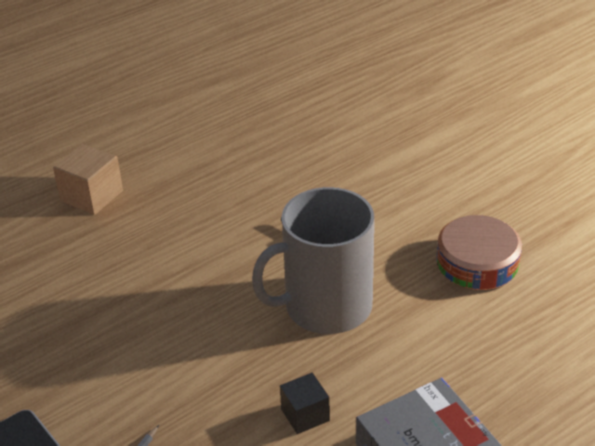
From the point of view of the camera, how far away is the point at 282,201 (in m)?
1.220

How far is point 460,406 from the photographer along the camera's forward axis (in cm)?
93.9

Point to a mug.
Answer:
(323,271)

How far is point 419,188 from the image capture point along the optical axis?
1231 millimetres

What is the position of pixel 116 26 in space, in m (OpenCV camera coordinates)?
(-0.254, -0.276, 1.527)

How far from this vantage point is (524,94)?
136.8cm

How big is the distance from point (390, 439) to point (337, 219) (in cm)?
24.8

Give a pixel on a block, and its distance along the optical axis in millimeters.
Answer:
(305,402), 953 millimeters

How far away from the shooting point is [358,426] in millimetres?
936

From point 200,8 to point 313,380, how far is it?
2.472ft

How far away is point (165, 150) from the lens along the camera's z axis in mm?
1299

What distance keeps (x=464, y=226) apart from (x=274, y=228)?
206mm

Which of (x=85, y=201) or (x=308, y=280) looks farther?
(x=85, y=201)

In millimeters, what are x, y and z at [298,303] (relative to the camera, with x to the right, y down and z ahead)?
(1, 78, 1050)

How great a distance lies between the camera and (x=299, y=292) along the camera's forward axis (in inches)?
40.91

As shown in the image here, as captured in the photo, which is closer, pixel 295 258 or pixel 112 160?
pixel 295 258

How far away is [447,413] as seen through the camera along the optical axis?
0.933 m

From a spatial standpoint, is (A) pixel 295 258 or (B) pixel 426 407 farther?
(A) pixel 295 258

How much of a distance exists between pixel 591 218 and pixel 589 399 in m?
0.258
